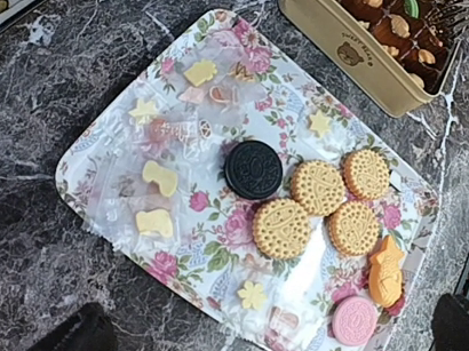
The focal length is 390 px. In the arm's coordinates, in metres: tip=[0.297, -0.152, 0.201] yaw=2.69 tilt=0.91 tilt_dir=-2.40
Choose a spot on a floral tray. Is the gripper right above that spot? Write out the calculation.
Floral tray: pixel (209, 256)
Going straight down, the gripper lands at: (160, 294)
Offset right in the picture ~ 0.035 m
Offset up in the picture ~ 0.029 m
Picture right, in the arm's axes = (cos(yaw), sin(yaw)) = (cos(2.69), sin(2.69)) = (-0.900, 0.436)
Picture up, in the arm's axes = (-sin(yaw), cos(yaw)) = (-0.436, -0.900)
Move = offset right * picture right + offset up * picture up = 0.035 * (-0.900, 0.436) + 0.029 * (-0.436, -0.900) = (-0.044, -0.011) m
Goal = tip + move = (0.297, -0.152) + (-0.044, -0.011) = (0.253, -0.163) m
Length of the move = sqrt((-0.044)**2 + (-0.011)**2) = 0.045 m
Lined up (within 0.02 m)? 0.045 >= 0.02, so no
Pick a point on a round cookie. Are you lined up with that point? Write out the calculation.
Round cookie: pixel (318, 190)
Going straight down, the gripper lands at: (160, 294)
Offset right in the picture ~ 0.120 m
Offset up in the picture ~ 0.084 m
Picture right, in the arm's axes = (cos(yaw), sin(yaw)) = (cos(2.69), sin(2.69)) = (-0.900, 0.436)
Picture up, in the arm's axes = (-sin(yaw), cos(yaw)) = (-0.436, -0.900)
Move = offset right * picture right + offset up * picture up = 0.120 * (-0.900, 0.436) + 0.084 * (-0.436, -0.900) = (-0.145, -0.023) m
Goal = tip + move = (0.297, -0.152) + (-0.145, -0.023) = (0.152, -0.175) m
Length of the move = sqrt((-0.145)**2 + (-0.023)**2) = 0.147 m
Lined up (within 0.02 m)? 0.147 >= 0.02, so no
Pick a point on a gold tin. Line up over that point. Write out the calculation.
Gold tin: pixel (308, 5)
Going straight down, the gripper lands at: (160, 294)
Offset right in the picture ~ 0.110 m
Offset up in the picture ~ 0.254 m
Picture right, in the arm's axes = (cos(yaw), sin(yaw)) = (cos(2.69), sin(2.69)) = (-0.900, 0.436)
Picture up, in the arm's axes = (-sin(yaw), cos(yaw)) = (-0.436, -0.900)
Move = offset right * picture right + offset up * picture up = 0.110 * (-0.900, 0.436) + 0.254 * (-0.436, -0.900) = (-0.210, -0.181) m
Goal = tip + move = (0.297, -0.152) + (-0.210, -0.181) = (0.087, -0.333) m
Length of the move = sqrt((-0.210)**2 + (-0.181)**2) = 0.277 m
Already lined up (within 0.02 m)? 0.277 >= 0.02, so no
